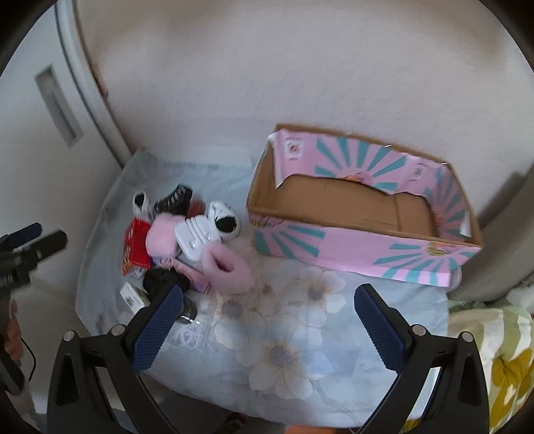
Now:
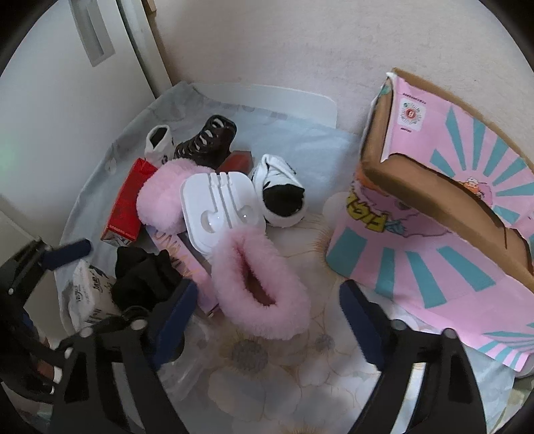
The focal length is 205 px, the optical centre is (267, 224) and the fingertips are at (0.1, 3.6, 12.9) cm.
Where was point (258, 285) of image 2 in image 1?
[225, 269]
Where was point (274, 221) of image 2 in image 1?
[225, 236]
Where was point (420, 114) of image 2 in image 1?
[300, 146]
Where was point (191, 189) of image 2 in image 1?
[179, 231]
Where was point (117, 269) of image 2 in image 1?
[149, 283]
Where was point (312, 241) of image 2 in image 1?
[248, 241]
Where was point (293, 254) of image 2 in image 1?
[240, 250]
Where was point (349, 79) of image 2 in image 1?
[253, 134]
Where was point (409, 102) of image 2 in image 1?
[291, 141]
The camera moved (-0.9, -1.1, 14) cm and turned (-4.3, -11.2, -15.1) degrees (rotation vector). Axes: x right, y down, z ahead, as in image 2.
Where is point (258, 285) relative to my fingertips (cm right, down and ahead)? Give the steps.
Same point in image 1: (225, 269)
Lens distortion: small
Without the rotation = (225, 269) rotated by (4.3, 11.2, 15.1) degrees = (258, 245)
Shift in y = 245 - 285 = -40 px
Pixels from centre = 245 - 224 = 21 px
Depth = (focal length * move down - pixels from centre * move ahead) / shift = (205 * (-1.1) - 21 * 14) / (-40) = (-225.5 - 294) / (-40) = -519.5 / (-40) = 13.0 cm
Right of the camera = (x - centre x) * depth / focal length = (258 - 267) * 13.0 / 205 = -0.6 cm
Down from the camera = (y - centre y) * depth / focal length = (285 - 224) * 13.0 / 205 = 3.9 cm
From the fingertips = (right, down, depth) - fingertips = (-0.6, 3.9, 13.0) - (0.1, 3.6, 12.9) = (-0.7, 0.3, 0.1) cm
Between the fingers? yes
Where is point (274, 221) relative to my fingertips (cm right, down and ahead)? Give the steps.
Same point in image 1: (225, 236)
Lens distortion: small
Without the rotation = (225, 236) rotated by (4.3, 11.2, 15.1) degrees = (266, 215)
Shift in x = 266 - 274 = -8 px, too small to triangulate
Estimated depth ~ 16.3 cm
Right of the camera = (x - centre x) * depth / focal length = (274 - 267) * 16.3 / 205 = 0.6 cm
Down from the camera = (y - centre y) * depth / focal length = (221 - 224) * 16.3 / 205 = -0.2 cm
From the fingertips = (right, down, depth) - fingertips = (0.6, -0.2, 16.3) - (0.1, 3.6, 12.9) = (0.5, -3.8, 3.4) cm
Between the fingers? no
